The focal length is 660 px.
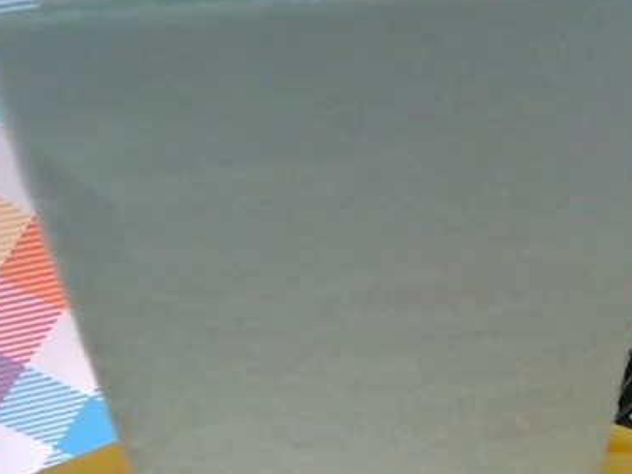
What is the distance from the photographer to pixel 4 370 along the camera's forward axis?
854mm

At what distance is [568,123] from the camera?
0.146ft

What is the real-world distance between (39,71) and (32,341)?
882mm

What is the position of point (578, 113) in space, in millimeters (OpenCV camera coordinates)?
(18, -9, 44)

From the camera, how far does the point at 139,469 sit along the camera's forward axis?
0.190 feet

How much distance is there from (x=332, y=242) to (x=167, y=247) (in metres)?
0.012

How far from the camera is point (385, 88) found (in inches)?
1.70

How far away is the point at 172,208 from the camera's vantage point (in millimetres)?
47

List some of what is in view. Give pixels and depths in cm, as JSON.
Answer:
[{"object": "box", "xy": [364, 213], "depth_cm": 4.7}]

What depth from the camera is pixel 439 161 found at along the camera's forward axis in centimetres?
4.6

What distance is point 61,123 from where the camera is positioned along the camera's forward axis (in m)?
0.044

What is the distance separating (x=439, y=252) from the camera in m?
0.049

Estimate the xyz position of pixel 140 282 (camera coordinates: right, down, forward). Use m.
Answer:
(-0.013, 0.003, 0.050)
